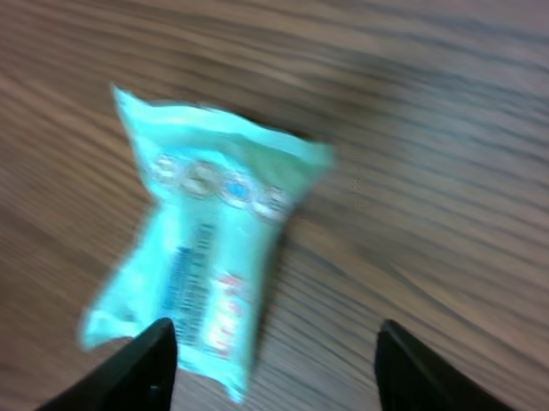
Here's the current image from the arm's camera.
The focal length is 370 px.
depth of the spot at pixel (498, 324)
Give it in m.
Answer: 0.156 m
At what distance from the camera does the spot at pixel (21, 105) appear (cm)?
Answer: 19.1 cm
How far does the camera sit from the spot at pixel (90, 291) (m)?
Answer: 0.199 m
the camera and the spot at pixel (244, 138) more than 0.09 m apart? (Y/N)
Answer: Y
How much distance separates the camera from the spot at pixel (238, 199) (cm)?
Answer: 13.9 cm
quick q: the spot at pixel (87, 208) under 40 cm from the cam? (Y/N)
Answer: Y
